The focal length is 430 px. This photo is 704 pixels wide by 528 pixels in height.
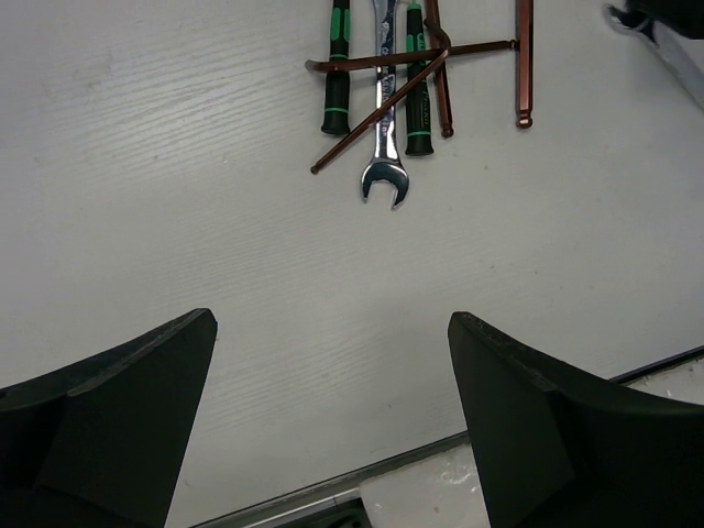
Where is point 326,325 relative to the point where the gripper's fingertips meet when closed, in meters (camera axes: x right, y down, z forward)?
(-0.010, 0.022, 0.164)

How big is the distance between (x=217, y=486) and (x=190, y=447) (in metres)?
0.038

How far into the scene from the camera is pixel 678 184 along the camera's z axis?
0.325 metres

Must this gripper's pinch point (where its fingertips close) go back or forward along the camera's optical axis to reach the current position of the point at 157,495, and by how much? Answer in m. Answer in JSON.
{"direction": "back", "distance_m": 0.042}

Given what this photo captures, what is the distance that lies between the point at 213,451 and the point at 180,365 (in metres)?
0.233

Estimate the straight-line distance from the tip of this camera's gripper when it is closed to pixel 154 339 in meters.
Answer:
0.059

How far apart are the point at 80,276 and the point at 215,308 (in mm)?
92

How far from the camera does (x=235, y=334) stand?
30.8 cm

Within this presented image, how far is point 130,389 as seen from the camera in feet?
0.306

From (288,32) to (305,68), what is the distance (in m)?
0.025

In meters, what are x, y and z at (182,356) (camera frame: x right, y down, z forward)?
(-0.047, 0.024, 0.122)

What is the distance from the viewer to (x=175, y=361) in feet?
0.385

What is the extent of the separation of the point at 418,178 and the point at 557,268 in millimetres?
128

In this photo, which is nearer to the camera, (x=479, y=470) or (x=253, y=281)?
(x=479, y=470)

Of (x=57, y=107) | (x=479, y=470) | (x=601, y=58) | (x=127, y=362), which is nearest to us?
(x=127, y=362)

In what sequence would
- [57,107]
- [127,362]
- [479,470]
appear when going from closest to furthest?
[127,362], [479,470], [57,107]

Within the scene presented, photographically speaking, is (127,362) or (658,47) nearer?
(127,362)

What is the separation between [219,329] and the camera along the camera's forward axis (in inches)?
12.05

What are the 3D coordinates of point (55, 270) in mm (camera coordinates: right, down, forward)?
(-198, -1, 289)

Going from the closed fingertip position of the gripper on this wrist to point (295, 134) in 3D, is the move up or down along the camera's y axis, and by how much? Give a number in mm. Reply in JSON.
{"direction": "up", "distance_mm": 109}

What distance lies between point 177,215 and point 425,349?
0.202 meters

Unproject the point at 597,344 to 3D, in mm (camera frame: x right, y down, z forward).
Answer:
(198, 59, 338)

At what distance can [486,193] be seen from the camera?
311mm

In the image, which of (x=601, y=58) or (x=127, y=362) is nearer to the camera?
(x=127, y=362)

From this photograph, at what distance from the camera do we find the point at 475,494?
0.343 meters

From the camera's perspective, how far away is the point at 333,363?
319 millimetres

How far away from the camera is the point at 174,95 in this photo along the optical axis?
11.02 inches
